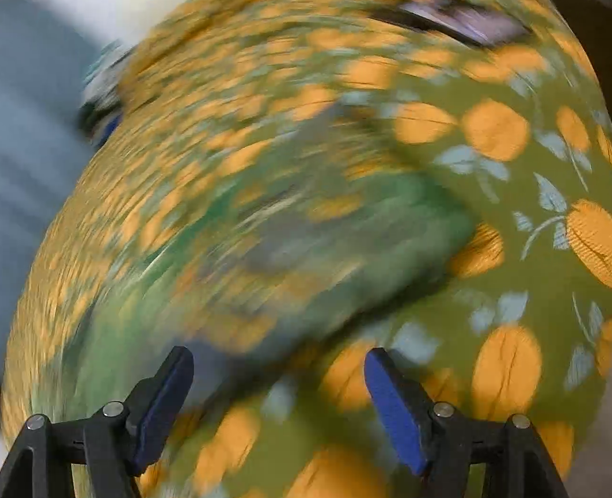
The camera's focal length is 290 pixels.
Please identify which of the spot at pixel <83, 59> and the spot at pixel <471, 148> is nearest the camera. The spot at pixel <471, 148>.
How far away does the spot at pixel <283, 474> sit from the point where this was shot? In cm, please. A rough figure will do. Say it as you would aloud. Ten centimetres.
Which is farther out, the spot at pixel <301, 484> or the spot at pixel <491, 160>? The spot at pixel <491, 160>.
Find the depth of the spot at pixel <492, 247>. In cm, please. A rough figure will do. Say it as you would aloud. Eleven centimetres.
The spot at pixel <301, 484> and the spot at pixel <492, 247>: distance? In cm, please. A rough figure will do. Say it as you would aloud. Thirteen centimetres.
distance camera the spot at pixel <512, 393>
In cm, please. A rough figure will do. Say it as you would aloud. Eight centimetres.
